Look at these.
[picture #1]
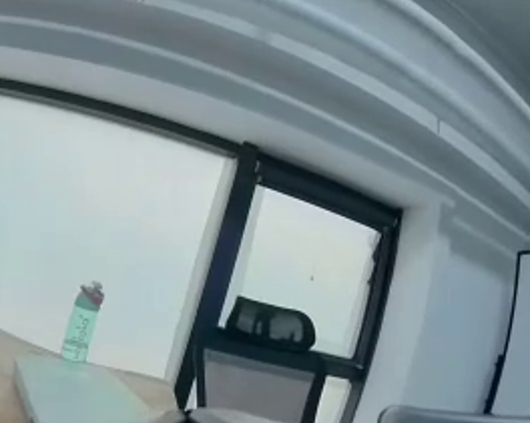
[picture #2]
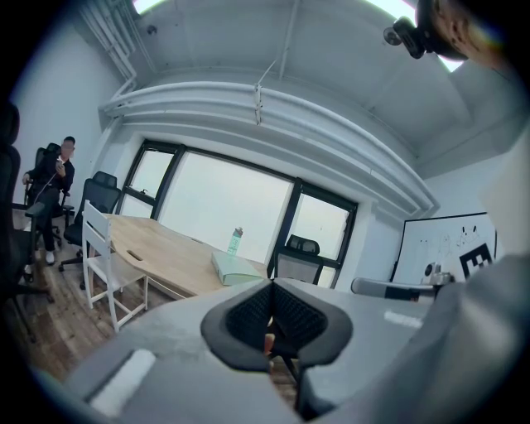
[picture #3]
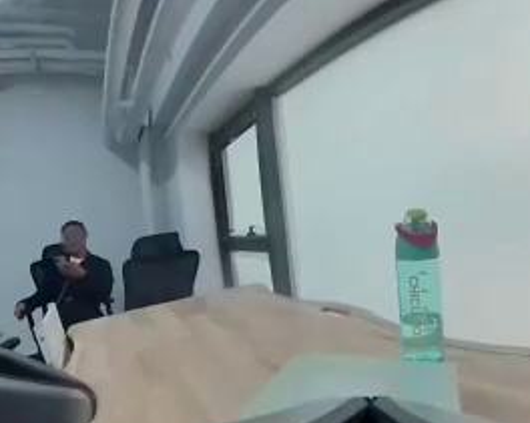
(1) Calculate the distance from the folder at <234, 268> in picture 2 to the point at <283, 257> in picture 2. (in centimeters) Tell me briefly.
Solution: I get 59.3 cm.
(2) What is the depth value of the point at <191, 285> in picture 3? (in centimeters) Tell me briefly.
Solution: That's 190.4 cm.
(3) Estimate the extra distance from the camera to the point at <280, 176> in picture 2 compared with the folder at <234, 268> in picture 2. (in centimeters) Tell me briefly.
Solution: Something like 85.4 cm.
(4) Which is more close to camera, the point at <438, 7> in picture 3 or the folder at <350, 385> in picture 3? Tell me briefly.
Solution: Looks like the folder at <350, 385> in picture 3.
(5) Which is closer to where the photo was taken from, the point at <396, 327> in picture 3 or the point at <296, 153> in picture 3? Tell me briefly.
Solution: Looks like the point at <396, 327> in picture 3.
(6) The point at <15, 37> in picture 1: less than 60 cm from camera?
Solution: No.
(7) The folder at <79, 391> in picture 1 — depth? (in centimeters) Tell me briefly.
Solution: 45.0 cm.
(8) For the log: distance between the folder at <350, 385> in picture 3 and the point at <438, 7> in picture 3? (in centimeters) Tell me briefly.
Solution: They're about 113.3 cm apart.
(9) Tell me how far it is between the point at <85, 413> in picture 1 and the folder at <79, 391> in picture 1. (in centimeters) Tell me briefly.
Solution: I'd say 9.7 cm.
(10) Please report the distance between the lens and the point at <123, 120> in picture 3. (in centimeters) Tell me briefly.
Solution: 272.0 cm from the camera.
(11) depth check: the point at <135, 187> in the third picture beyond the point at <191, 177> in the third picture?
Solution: Yes.
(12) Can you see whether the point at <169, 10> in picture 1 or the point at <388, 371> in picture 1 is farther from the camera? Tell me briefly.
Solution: Looks like the point at <388, 371> in picture 1.
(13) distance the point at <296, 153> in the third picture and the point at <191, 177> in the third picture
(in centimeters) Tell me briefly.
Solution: Around 115.6 cm, point to point.
